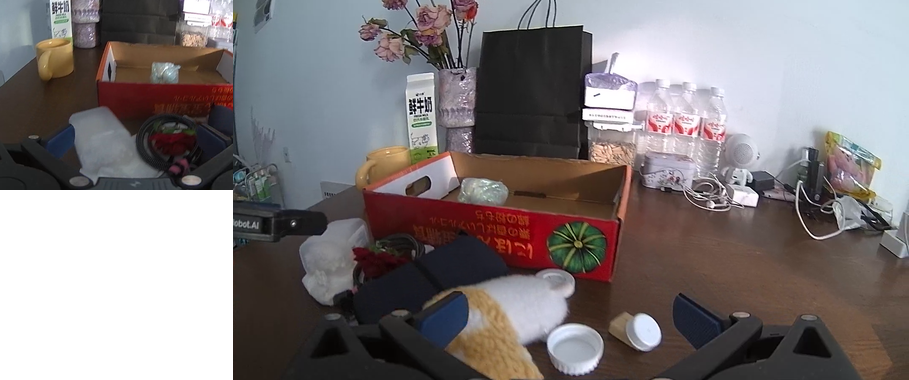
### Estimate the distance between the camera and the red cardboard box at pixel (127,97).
about 291 mm

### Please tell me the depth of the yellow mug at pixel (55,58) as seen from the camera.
about 431 mm

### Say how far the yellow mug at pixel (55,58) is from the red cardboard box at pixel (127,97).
about 230 mm

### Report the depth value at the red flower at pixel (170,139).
about 221 mm

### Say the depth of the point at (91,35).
about 661 mm

